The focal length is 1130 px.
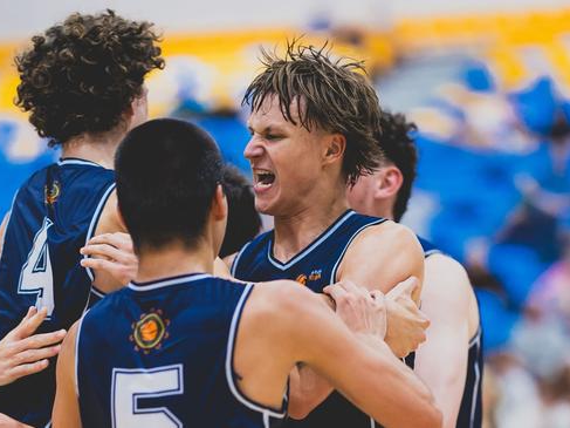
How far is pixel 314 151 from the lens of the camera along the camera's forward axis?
3884 mm

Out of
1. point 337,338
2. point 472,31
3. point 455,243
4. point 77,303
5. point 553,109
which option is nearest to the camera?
point 337,338

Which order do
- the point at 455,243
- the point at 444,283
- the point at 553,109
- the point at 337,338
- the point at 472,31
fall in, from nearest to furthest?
the point at 337,338, the point at 444,283, the point at 455,243, the point at 553,109, the point at 472,31

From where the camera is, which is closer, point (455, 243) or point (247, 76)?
point (455, 243)

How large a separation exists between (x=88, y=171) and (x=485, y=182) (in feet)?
31.6

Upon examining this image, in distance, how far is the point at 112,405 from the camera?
10.1ft

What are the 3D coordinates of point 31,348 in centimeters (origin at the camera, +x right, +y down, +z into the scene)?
(-82, 44, 366)

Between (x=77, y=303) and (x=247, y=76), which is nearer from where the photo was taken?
(x=77, y=303)

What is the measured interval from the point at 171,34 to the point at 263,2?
1592 millimetres

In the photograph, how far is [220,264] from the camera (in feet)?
12.7

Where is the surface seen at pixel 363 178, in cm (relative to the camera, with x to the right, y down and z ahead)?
(35, -16, 507)

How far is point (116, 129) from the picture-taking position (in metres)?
3.94

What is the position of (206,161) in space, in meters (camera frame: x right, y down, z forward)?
(-0.22, -0.14, 3.11)

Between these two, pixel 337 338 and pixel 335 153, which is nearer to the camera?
pixel 337 338

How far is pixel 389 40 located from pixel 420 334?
45.7 feet

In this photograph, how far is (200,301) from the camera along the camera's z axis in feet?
9.99

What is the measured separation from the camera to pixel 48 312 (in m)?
3.82

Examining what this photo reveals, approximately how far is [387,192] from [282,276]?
1340 mm

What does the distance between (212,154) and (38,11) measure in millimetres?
16665

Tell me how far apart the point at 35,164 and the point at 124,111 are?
376 inches

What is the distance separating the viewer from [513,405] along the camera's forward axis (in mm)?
9454

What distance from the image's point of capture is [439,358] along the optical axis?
4.22 metres

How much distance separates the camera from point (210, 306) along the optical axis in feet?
9.94
